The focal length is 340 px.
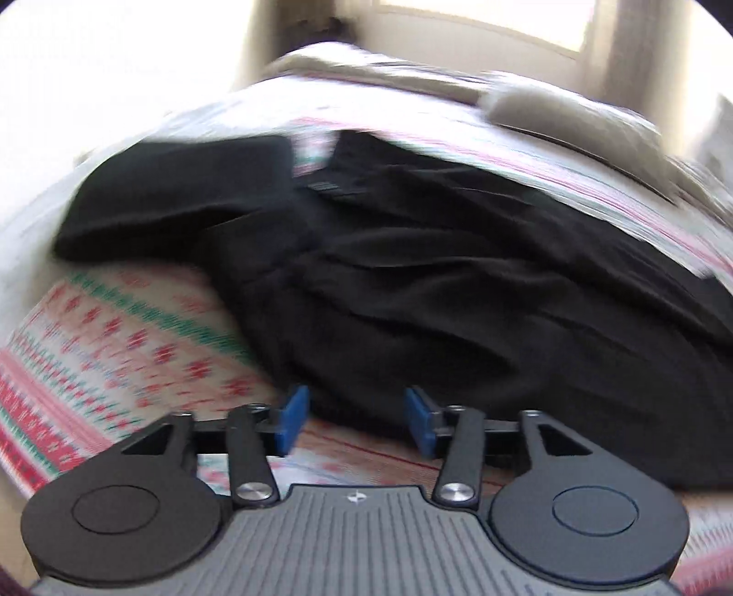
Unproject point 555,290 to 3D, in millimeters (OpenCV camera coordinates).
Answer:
(166, -21, 254)

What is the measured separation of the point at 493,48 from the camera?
64.79 inches

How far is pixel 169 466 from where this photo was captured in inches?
2.47

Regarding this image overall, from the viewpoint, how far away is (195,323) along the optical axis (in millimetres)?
207

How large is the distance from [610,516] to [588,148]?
0.996 m

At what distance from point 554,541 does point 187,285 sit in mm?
254

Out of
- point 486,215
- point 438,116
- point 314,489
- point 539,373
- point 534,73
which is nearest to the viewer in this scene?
point 314,489

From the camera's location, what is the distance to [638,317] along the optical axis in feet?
0.809

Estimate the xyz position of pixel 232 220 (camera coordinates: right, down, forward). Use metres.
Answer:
(-0.094, -0.069, 0.233)

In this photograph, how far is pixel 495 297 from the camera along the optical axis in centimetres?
24.1

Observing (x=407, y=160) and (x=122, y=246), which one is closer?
(x=122, y=246)

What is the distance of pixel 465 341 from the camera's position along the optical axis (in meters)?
0.208

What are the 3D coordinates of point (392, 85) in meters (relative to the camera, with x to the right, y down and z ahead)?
(0.104, -0.708, 0.882)

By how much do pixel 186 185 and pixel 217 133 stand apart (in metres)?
0.263

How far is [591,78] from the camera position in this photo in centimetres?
150.0

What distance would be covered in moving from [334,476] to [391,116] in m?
0.620

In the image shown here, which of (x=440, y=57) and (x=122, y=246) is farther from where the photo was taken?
(x=440, y=57)

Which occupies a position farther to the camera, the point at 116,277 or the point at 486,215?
the point at 486,215

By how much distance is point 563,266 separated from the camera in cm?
26.8

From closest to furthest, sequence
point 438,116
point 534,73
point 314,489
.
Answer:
point 314,489
point 438,116
point 534,73

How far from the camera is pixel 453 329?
21.2 cm

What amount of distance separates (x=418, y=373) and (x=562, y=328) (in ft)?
0.425

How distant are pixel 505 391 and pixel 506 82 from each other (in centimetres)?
97.1
